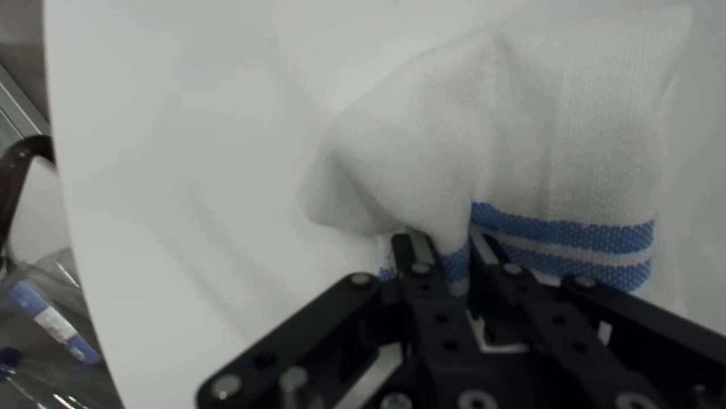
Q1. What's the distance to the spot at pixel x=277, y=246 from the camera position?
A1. 21.5 centimeters

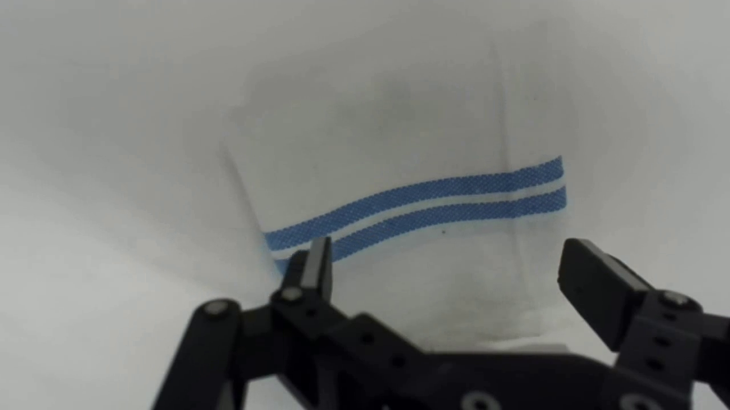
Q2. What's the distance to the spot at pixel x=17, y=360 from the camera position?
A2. 23.0 centimeters

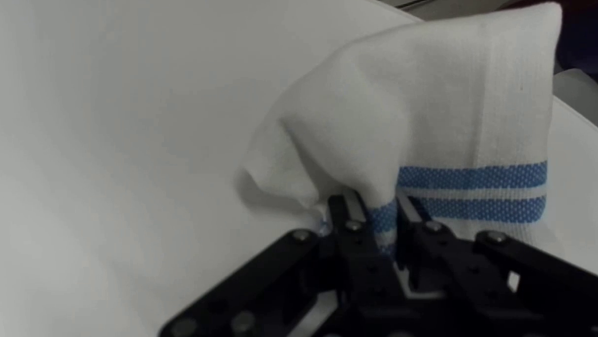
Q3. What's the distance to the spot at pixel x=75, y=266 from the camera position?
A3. 18.1 centimeters

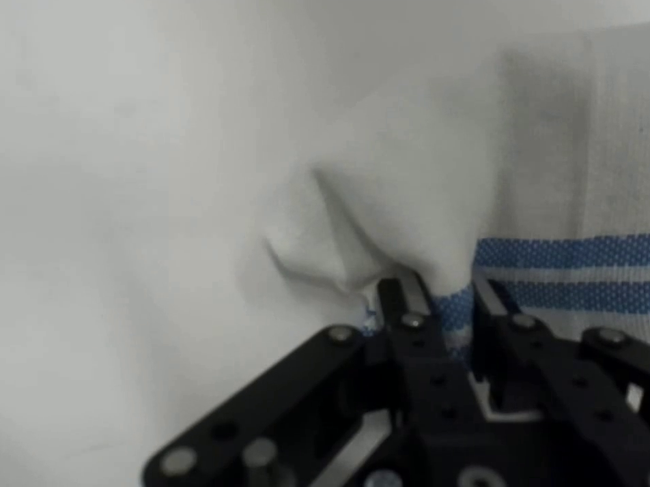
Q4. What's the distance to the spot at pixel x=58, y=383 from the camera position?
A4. 18.7 centimeters

